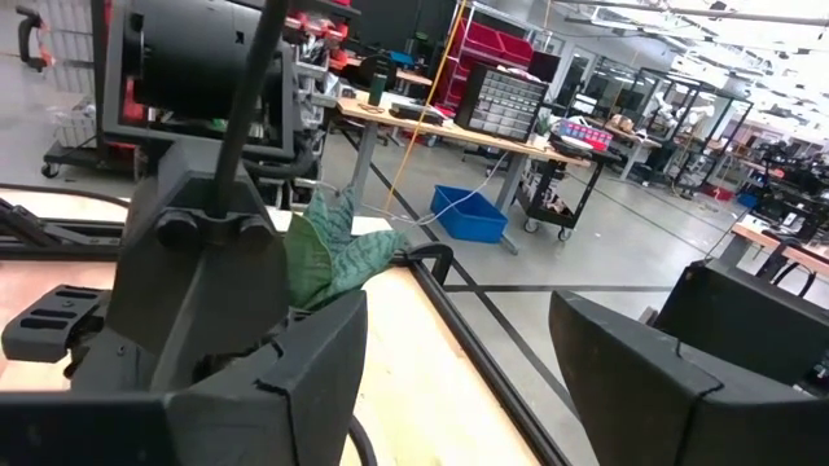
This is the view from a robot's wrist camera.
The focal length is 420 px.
After going 0.1m forward, am I still short of the plant located at 332,276?
Answer: Yes.
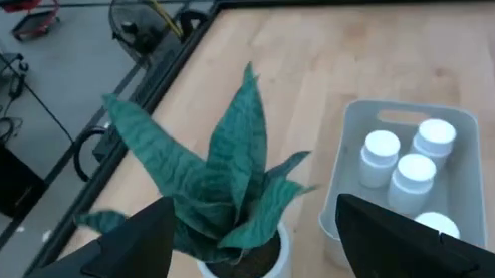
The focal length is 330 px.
After going 0.49m forward, am I still short of the bottle located at 380,149?
Answer: No.
